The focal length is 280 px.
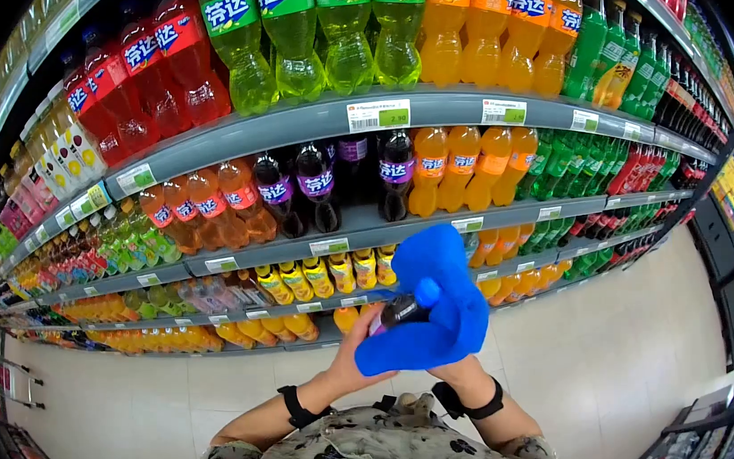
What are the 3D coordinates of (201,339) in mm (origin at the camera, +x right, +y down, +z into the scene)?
(-713, 453, 946)

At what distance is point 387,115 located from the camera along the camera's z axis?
1.092 feet

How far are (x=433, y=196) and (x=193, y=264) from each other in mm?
559

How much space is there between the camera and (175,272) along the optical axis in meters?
0.548

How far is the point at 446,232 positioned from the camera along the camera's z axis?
0.313 m

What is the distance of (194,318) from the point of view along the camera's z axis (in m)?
0.829

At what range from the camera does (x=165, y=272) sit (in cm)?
54.2

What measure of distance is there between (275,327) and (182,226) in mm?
624

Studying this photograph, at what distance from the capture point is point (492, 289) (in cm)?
103.0

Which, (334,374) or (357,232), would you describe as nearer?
(334,374)

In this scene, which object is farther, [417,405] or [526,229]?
[526,229]

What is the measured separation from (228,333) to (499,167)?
111.1 centimetres

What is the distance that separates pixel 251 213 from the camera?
491mm

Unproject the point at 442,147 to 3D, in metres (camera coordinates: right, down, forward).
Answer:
(0.126, -0.138, 0.435)

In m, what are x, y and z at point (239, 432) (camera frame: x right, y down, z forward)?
(-0.185, 0.285, 0.280)

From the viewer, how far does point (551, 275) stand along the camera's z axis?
3.331ft

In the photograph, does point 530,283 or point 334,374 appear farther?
point 530,283

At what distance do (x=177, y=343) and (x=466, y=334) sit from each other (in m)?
1.275

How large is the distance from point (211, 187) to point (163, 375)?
1.435 m

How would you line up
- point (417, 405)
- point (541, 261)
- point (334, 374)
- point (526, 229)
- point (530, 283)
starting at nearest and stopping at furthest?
point (334, 374) < point (417, 405) < point (526, 229) < point (541, 261) < point (530, 283)

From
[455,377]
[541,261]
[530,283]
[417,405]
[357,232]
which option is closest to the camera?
[455,377]

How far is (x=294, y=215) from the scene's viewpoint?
51.7 centimetres

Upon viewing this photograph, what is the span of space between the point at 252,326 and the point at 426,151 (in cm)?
90.6
